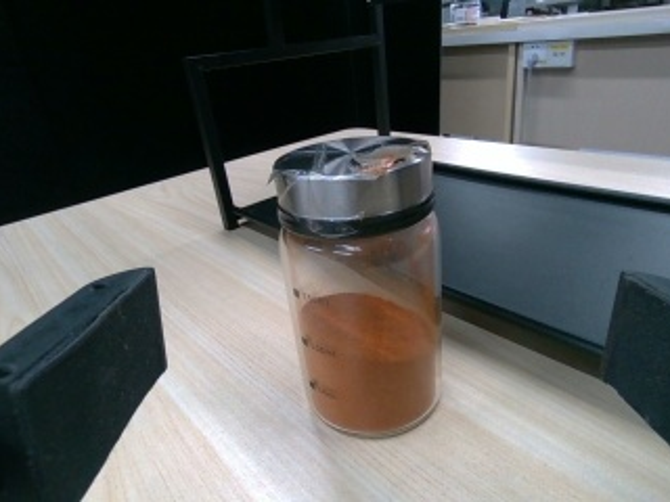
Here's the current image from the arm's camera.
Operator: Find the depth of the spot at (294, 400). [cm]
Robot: 21.5 cm
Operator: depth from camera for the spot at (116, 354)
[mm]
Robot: 75 mm
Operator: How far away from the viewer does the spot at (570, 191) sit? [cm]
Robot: 37.5 cm
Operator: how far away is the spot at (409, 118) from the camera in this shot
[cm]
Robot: 122.9 cm
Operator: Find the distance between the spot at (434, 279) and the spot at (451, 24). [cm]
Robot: 196.6 cm
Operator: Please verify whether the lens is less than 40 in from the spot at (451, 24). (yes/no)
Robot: No
